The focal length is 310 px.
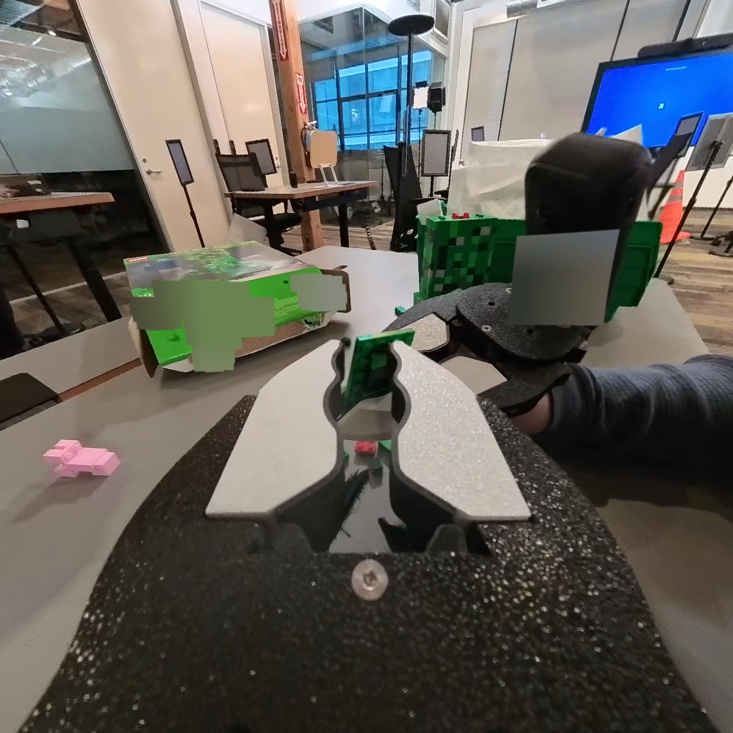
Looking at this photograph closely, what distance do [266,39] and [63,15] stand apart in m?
2.223

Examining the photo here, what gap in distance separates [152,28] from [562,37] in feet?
16.709

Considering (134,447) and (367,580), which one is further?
(134,447)

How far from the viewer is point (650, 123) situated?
375.2 centimetres

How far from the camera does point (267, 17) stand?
3760 millimetres

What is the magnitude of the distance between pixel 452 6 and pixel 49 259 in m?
6.327

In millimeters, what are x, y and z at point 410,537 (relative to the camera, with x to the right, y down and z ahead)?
(27, 106, 191)

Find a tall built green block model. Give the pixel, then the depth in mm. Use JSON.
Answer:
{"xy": [456, 259], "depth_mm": 325}

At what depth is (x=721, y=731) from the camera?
0.124 meters

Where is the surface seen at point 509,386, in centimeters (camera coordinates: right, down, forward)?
(7.2, 1.0, 15.4)

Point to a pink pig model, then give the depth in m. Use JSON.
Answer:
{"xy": [81, 461], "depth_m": 0.231}

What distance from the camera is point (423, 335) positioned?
0.183 metres

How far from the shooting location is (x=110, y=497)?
0.729ft

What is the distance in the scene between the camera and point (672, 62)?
11.376ft

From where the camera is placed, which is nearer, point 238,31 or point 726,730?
point 726,730

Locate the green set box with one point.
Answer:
[231,294]

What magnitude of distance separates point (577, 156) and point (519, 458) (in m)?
0.128

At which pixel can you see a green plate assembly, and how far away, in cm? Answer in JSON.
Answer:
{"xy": [362, 374], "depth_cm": 14.8}

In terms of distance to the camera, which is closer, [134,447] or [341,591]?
[341,591]

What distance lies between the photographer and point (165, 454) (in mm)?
254

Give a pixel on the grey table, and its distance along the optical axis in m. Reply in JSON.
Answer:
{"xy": [191, 412], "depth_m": 0.298}

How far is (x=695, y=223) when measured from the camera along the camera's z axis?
12.332ft
